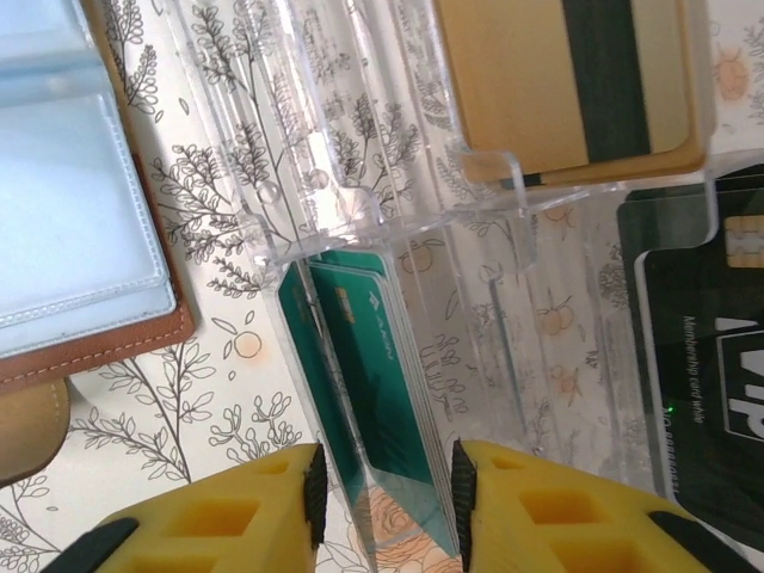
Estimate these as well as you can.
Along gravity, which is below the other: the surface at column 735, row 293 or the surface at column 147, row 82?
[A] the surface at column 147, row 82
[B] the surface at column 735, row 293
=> A
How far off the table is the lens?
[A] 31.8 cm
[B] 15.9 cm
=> B
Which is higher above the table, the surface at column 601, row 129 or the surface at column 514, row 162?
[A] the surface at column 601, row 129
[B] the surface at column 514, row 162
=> A
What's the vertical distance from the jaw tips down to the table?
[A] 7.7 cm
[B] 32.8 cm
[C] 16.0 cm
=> A
